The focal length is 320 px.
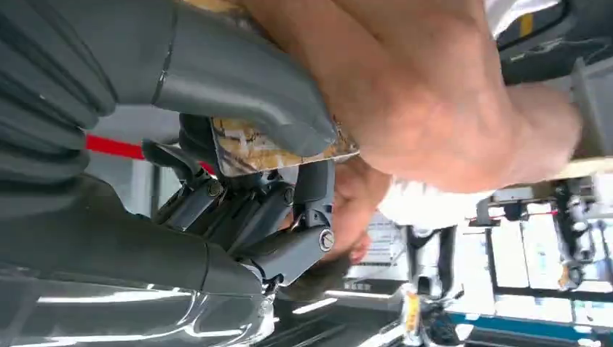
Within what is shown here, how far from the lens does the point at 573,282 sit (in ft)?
10.00

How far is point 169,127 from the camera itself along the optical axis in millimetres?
3132

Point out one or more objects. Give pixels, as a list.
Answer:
- card [279,147]

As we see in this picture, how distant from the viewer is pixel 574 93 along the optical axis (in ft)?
6.84

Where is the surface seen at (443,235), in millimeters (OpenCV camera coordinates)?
(685, 310, 1574)

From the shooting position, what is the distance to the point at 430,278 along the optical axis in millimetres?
1496

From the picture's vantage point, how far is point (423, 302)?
1743 mm

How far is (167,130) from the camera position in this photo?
10.540ft

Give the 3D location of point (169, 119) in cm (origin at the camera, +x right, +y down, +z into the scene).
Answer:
(-128.7, -50.8, 295.2)

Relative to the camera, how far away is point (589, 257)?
111.62 inches

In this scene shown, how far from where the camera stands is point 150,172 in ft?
12.22
